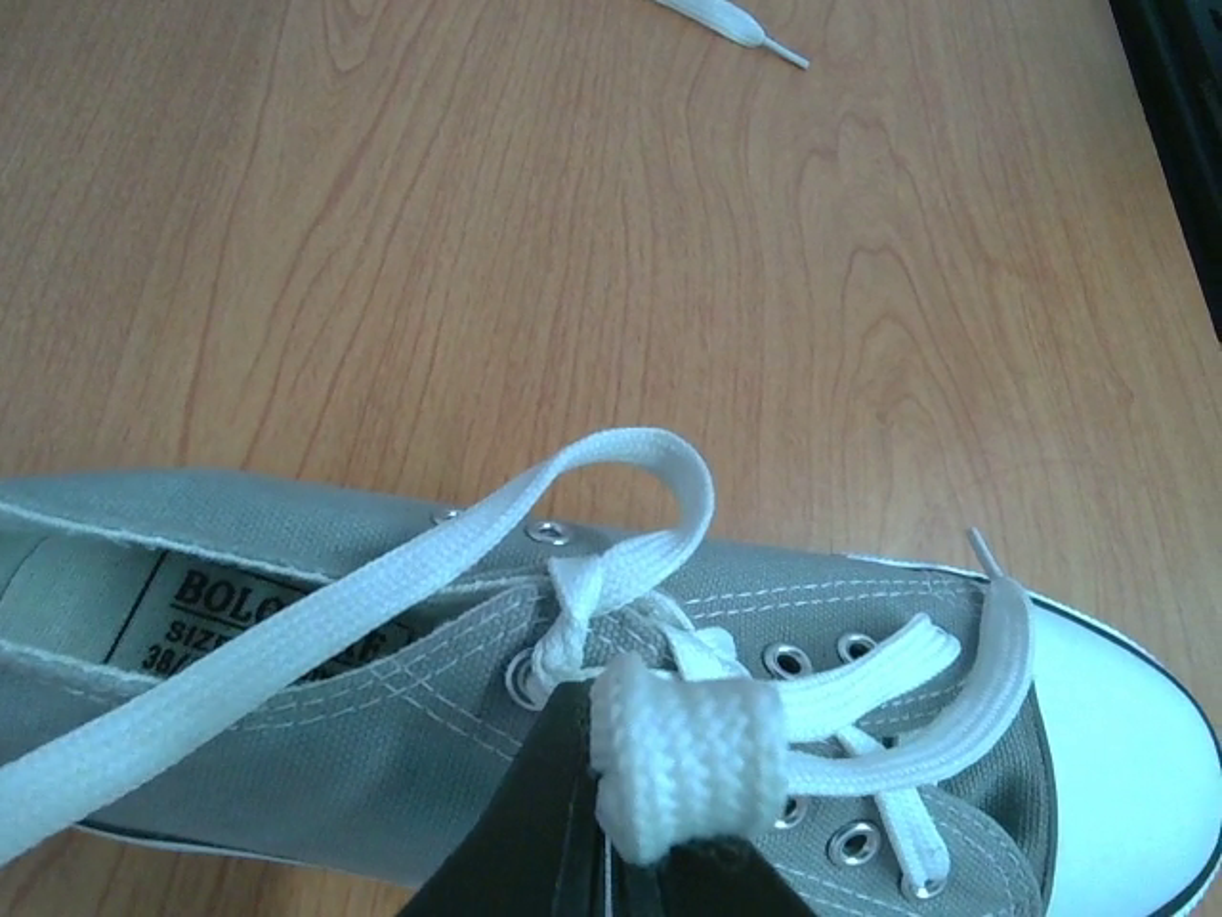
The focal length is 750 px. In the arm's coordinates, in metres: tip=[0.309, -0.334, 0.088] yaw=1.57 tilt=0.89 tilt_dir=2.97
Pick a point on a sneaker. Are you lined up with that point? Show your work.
Sneaker: pixel (256, 667)
Where the gripper would land, going straight down: (609, 731)
Gap right in the picture ≈ -0.045 m
Gap up in the picture ≈ 0.008 m
Picture right, in the arm's axes = (cos(yaw), sin(yaw)) = (cos(1.57), sin(1.57)) = (0.001, 1.000)
Picture up, in the arm's axes = (-sin(yaw), cos(yaw)) = (-1.000, 0.001)
Move = gap right × picture right + gap up × picture up = -0.045 × (0.001, 1.000) + 0.008 × (-1.000, 0.001) = (-0.008, -0.045) m
Goal = tip + move = (0.309, -0.334) + (-0.008, -0.045) = (0.301, -0.379) m
Distance to move = √((-0.008)² + (-0.045)²) = 0.046 m
Lined up (within 0.02 m)? 0.046 ≥ 0.02, so no
